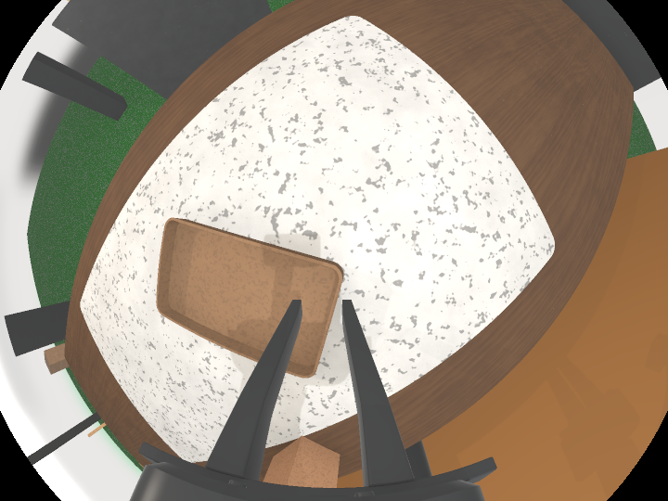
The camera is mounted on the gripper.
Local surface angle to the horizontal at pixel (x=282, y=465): 90 degrees
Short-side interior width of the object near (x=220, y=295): 10.3 cm
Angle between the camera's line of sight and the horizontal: 84 degrees
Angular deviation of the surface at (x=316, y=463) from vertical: 0 degrees
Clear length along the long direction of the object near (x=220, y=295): 18.3 cm
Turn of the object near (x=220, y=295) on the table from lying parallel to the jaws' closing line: 16 degrees
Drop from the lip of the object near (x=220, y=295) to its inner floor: 1.8 cm
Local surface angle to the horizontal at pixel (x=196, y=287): 0 degrees
